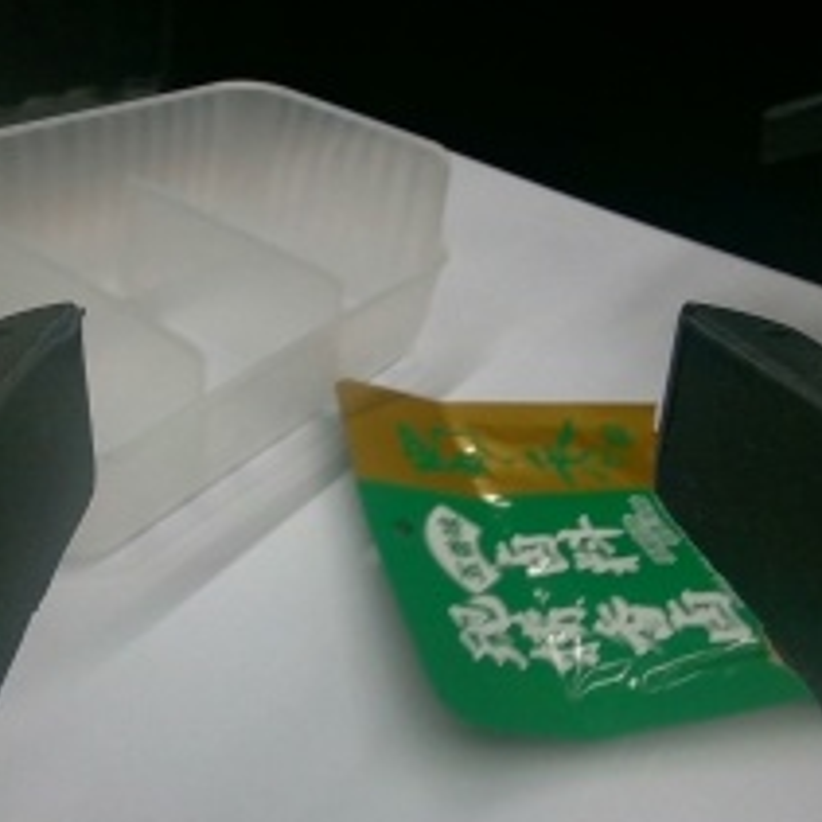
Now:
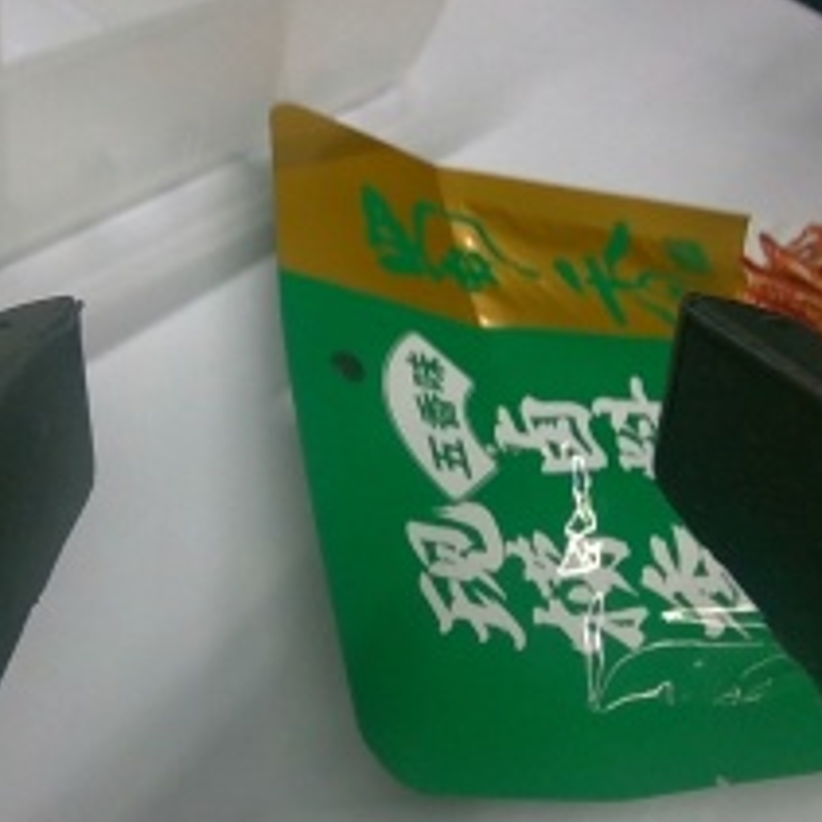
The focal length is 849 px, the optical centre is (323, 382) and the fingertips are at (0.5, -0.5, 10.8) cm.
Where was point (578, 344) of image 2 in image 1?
[545, 501]
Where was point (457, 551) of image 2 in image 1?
[481, 620]
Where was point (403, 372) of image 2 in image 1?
[436, 528]
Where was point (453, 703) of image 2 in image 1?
[487, 694]
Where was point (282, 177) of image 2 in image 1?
[348, 423]
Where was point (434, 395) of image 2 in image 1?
[456, 539]
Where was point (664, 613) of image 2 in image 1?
[609, 644]
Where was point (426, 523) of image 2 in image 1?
[461, 606]
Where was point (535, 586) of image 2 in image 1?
[530, 637]
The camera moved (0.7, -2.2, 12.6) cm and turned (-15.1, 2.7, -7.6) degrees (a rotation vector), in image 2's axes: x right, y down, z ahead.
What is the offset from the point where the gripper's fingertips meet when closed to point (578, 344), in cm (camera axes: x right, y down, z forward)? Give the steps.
Match in image 1: (545, 501)
Lens distortion: small
With the camera's turn undone = (545, 501) rotated by (15.1, -2.7, 7.6) degrees = (499, 302)
Shift in x = 499 - 578 = -79 px
Pixels from centre = 499 - 323 = 176 px
Depth = (focal length × move right - pixels from centre × move ahead) / shift = (849 × 0.7 - 176 × 12.6) / (-79) = (594.3 - 2217.6) / (-79) = -1623.3 / (-79) = 20.5 cm
Right of the camera = (x - centre x) × depth / focal length = (578 - 323) × 20.5 / 849 = 6.2 cm
Down from the camera = (y - centre y) × depth / focal length = (344 - 382) × 20.5 / 849 = -0.9 cm
Offset = (right, down, depth) - fingertips = (6.2, -0.9, 20.5) - (0.5, -0.5, 10.8) = (5.7, -0.4, 9.7) cm
Between the fingers? no
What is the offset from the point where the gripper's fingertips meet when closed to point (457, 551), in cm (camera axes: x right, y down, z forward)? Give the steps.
Match in image 1: (481, 620)
Lens distortion: small
With the camera's turn undone = (481, 620) rotated by (15.1, -2.7, 7.6) degrees = (418, 405)
Shift in y = 405 - 551 = -146 px
Pixels from centre = 405 - 382 = 23 px
Depth = (focal length × move down - pixels from centre × move ahead) / shift = (849 × (-2.2) - 23 × 12.6) / (-146) = (-1867.8 - 289.8) / (-146) = -2157.6 / (-146) = 14.8 cm
Right of the camera = (x - centre x) × depth / focal length = (457 - 323) × 14.8 / 849 = 2.3 cm
Down from the camera = (y - centre y) × depth / focal length = (551 - 382) × 14.8 / 849 = 2.9 cm
Offset = (right, down, depth) - fingertips = (2.3, 2.9, 14.8) - (0.5, -0.5, 10.8) = (1.8, 3.4, 4.0) cm
Between the fingers? no
